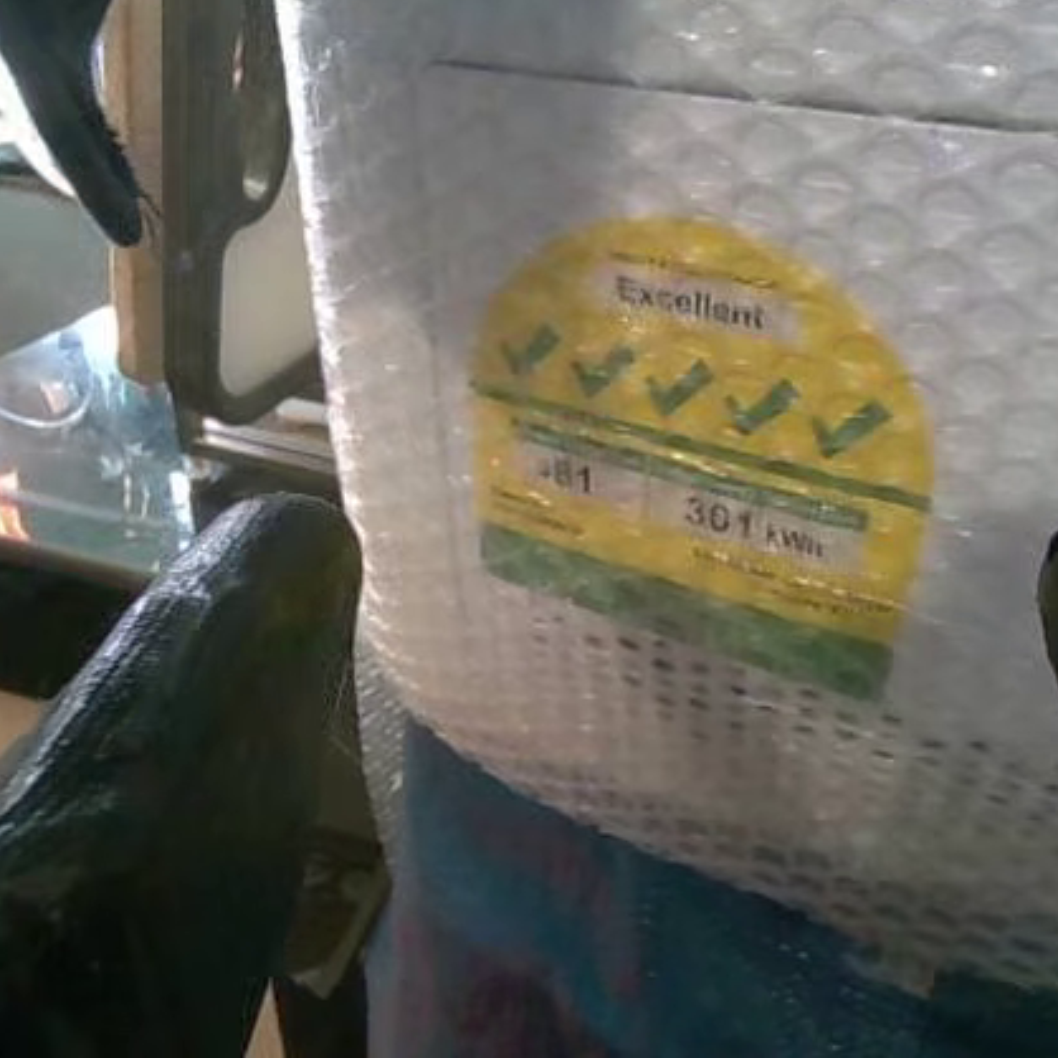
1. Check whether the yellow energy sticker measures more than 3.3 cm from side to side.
Yes
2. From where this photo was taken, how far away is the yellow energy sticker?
17.1 cm
